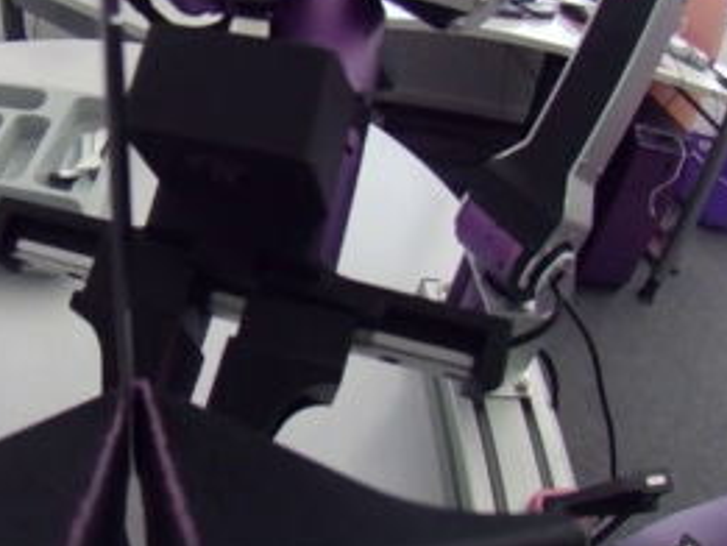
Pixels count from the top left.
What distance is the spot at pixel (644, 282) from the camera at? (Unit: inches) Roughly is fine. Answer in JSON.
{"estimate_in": 81}
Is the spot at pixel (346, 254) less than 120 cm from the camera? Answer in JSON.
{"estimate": true}
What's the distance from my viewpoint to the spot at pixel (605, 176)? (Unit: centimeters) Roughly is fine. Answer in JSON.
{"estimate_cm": 176}
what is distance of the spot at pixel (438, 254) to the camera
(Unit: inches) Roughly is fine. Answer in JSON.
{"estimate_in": 24}
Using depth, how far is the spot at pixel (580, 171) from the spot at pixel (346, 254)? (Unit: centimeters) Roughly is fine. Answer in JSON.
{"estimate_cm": 25}
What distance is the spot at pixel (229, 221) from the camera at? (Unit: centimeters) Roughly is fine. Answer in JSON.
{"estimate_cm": 16}
